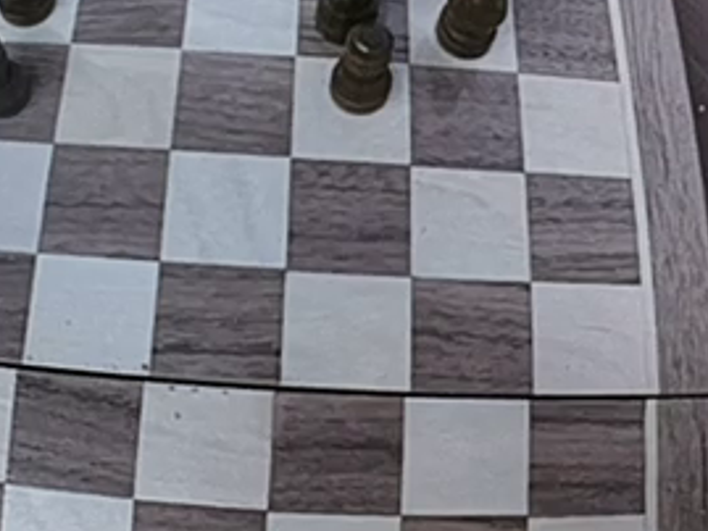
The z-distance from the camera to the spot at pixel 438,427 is 21.0 cm.
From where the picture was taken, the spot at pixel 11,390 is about 20.0 cm away.
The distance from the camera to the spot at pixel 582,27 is 24.7 cm.
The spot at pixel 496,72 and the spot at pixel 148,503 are 14.4 cm apart.
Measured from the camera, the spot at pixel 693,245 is 23.1 cm away.
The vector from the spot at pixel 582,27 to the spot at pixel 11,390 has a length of 18.3 cm.
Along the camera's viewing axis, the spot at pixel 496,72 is 23.9 cm out.
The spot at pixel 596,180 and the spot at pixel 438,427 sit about 7.9 cm from each other.
